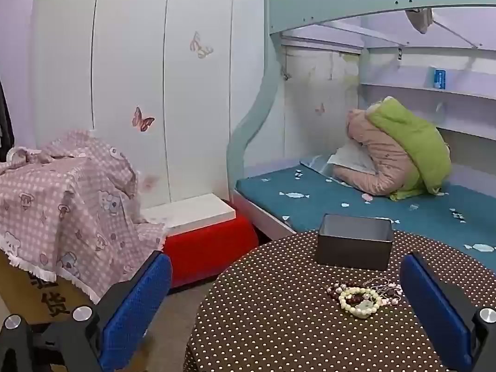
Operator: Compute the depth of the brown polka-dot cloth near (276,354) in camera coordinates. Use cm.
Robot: Around 33.5 cm
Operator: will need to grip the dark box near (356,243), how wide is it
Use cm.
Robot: Around 14.2 cm
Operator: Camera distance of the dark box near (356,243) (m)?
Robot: Around 0.509 m
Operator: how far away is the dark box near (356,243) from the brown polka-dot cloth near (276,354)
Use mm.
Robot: Around 255 mm
